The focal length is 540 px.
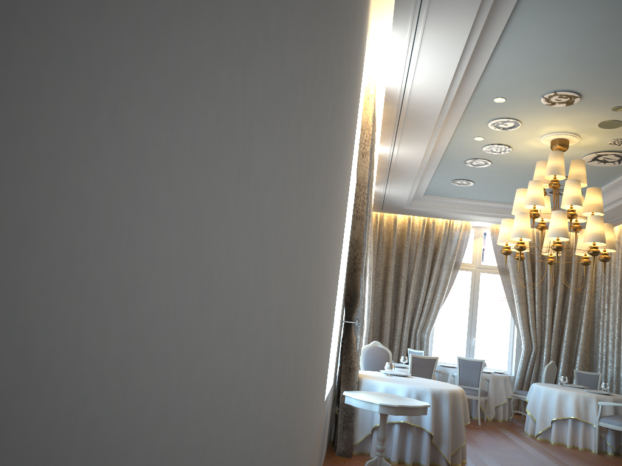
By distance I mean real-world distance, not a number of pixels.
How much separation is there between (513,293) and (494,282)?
709cm

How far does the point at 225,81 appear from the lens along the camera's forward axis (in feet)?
2.42

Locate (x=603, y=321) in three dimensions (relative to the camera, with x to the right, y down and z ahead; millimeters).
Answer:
(6083, 1851, 11204)

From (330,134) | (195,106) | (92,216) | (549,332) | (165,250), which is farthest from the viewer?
(549,332)

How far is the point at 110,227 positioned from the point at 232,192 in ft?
1.27

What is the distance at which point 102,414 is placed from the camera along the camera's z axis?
0.48m

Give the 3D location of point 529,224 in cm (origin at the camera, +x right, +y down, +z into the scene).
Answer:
(282, -11, 696)

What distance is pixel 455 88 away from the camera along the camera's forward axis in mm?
5969

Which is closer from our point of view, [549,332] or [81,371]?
[81,371]

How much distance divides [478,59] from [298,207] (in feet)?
15.4

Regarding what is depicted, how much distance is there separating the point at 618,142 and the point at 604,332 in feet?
17.4

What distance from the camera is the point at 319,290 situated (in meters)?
2.71

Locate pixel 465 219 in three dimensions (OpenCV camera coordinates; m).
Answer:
(3.46, -0.31, 12.07)

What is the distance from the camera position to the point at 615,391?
10434mm

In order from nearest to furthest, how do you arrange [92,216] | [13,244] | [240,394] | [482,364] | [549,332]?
[13,244] < [92,216] < [240,394] < [482,364] < [549,332]

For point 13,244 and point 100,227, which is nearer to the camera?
point 13,244

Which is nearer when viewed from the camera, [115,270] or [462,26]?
[115,270]

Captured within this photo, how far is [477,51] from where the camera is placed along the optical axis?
541 cm

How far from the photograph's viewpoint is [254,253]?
106cm

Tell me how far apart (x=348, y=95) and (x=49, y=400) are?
10.1 ft

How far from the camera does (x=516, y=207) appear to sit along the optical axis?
7.50 m

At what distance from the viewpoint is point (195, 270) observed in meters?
0.70

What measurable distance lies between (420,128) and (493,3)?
2.56 m
